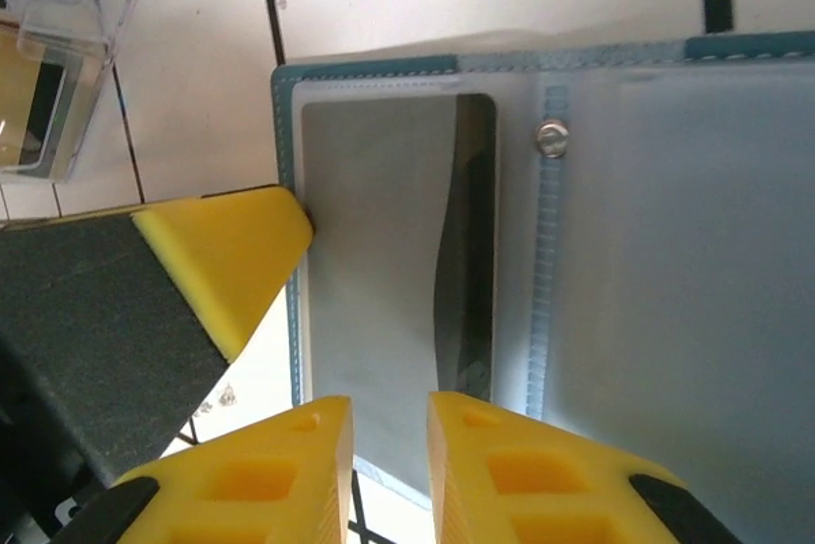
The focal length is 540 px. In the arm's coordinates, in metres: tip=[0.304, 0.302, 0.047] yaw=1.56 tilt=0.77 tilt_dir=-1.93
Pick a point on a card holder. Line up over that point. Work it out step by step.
Card holder: pixel (652, 244)
Going straight down, the gripper lands at: (479, 362)
Offset right in the image ≈ 0.030 m
Offset up in the image ≈ 0.029 m
Image right, in the arm's axes = (cos(yaw), sin(yaw)) = (cos(1.56), sin(1.56)) = (0.011, 1.000)
Image up, in the arm's axes = (-sin(yaw), cos(yaw)) = (-1.000, 0.011)
Move = offset right * image right + offset up * image up = 0.030 * (0.011, 1.000) + 0.029 * (-1.000, 0.011) = (-0.029, 0.030) m
Target = tip + move = (0.304, 0.302) + (-0.029, 0.030) = (0.275, 0.332) m
Distance to move = sqrt((-0.029)^2 + 0.030^2) = 0.042 m
Lined up to begin with (within 0.02 m)? 0.042 >= 0.02, so no
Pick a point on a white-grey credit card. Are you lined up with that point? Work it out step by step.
White-grey credit card: pixel (379, 258)
Going straight down, the gripper lands at: (479, 362)
Offset right in the image ≈ -0.026 m
Offset up in the image ≈ 0.019 m
Image right, in the arm's axes = (cos(yaw), sin(yaw)) = (cos(1.56), sin(1.56)) = (0.011, 1.000)
Image up, in the arm's axes = (-sin(yaw), cos(yaw)) = (-1.000, 0.011)
Move = offset right * image right + offset up * image up = -0.026 * (0.011, 1.000) + 0.019 * (-1.000, 0.011) = (-0.019, -0.026) m
Target = tip + move = (0.304, 0.302) + (-0.019, -0.026) = (0.285, 0.276) m
Distance to move = sqrt((-0.019)^2 + (-0.026)^2) = 0.032 m
Lined up (within 0.02 m)? 0.032 >= 0.02, so no
